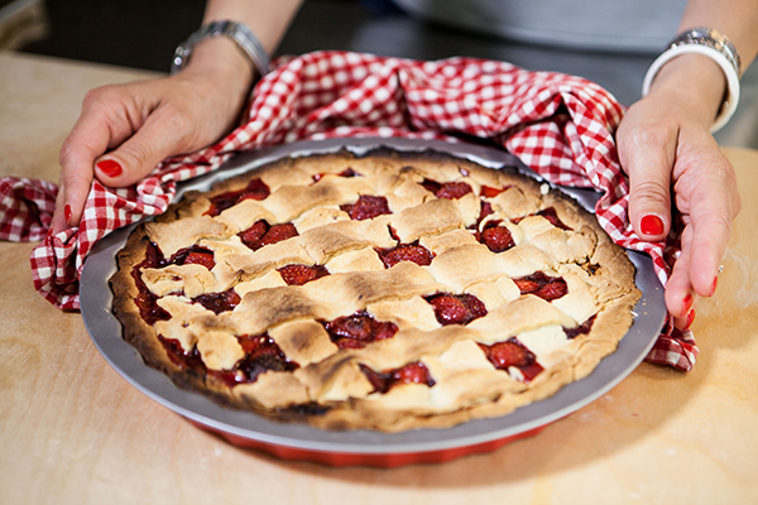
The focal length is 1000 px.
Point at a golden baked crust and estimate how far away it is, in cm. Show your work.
Location: (375, 282)
Endpoints: (114, 289), (637, 293)
Apparent size = sqrt((637 - 114)**2 + (293 - 289)**2) = 523 px
Actual size ~ 27.6 cm
Distance = focal length * actual size / apparent size = 1000 * 27.6 / 523 = 52.8 cm
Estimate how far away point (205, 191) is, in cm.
62.2
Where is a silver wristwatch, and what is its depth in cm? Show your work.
Location: (233, 34)
Endpoints: (177, 47), (260, 44)
Apparent size = sqrt((260 - 177)**2 + (47 - 44)**2) = 83 px
Actual size ~ 5.8 cm
Distance = focal length * actual size / apparent size = 1000 * 5.8 / 83 = 69.9 cm
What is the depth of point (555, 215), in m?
0.593
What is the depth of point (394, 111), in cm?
70.0
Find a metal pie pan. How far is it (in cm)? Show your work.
Location: (358, 441)
Endpoints: (90, 330), (641, 360)
Apparent size = sqrt((641 - 90)**2 + (360 - 330)**2) = 552 px
Actual size ~ 25.3 cm
Distance = focal length * actual size / apparent size = 1000 * 25.3 / 552 = 45.8 cm
